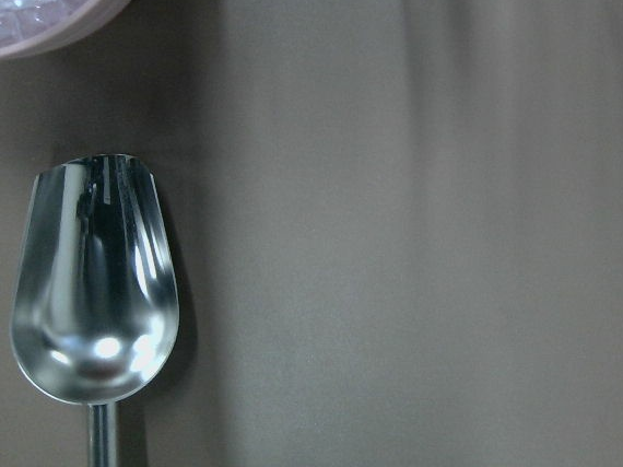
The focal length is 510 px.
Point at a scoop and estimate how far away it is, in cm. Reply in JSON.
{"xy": [95, 313], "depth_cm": 30.3}
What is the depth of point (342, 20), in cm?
32.5
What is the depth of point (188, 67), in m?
0.321
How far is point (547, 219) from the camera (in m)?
0.349
